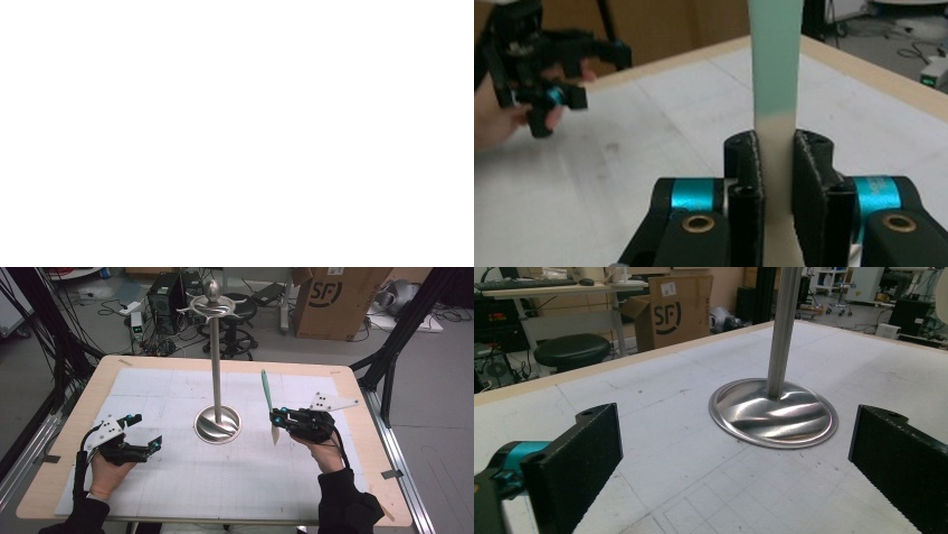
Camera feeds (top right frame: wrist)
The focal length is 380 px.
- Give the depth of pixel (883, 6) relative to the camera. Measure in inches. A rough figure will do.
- 104 in
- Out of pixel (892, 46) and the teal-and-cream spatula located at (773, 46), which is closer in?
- The teal-and-cream spatula located at (773, 46)
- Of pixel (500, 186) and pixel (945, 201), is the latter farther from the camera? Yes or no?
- No
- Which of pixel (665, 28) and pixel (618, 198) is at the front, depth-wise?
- Pixel (618, 198)
